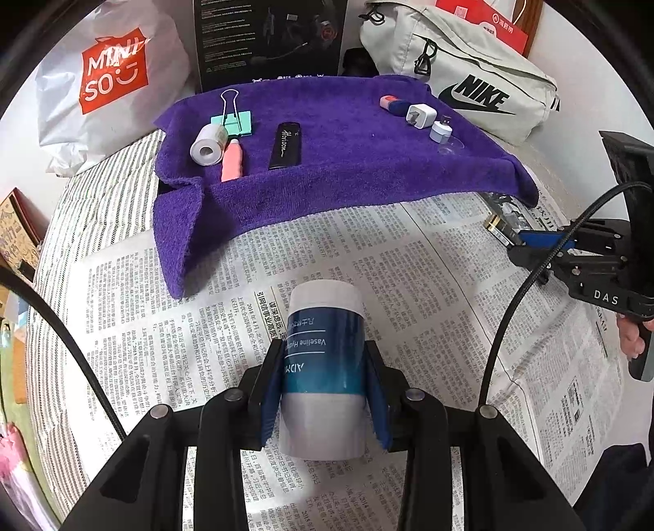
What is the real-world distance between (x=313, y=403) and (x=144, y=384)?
0.10 m

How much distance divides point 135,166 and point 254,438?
286 mm

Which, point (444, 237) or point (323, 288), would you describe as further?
point (444, 237)

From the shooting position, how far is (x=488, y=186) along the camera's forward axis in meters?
0.20

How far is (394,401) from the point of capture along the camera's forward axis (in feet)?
0.25

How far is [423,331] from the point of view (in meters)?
0.13

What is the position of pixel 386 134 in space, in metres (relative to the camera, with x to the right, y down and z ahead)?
(0.067, -0.160, 0.228)

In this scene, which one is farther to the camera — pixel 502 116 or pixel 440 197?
pixel 502 116

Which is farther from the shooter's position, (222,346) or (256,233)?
(256,233)

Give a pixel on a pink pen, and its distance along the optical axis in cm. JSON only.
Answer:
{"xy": [231, 161], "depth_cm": 16.8}

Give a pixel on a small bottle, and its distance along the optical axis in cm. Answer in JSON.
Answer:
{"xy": [442, 133], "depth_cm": 22.1}

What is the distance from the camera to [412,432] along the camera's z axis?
2.57 inches

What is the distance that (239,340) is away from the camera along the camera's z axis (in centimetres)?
12.5

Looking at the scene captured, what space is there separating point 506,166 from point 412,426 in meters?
0.26

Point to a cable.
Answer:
(509,311)

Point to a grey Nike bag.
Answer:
(469, 82)

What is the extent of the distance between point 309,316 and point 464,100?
0.41 meters

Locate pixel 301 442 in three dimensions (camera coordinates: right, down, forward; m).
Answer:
(-0.008, 0.060, 0.080)

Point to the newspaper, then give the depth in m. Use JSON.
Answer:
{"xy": [429, 294], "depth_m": 0.146}

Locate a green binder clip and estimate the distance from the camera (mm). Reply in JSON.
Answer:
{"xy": [232, 121], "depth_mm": 198}

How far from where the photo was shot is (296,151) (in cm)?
18.2

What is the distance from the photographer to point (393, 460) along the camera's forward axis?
0.321ft

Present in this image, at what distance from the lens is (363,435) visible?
89 millimetres
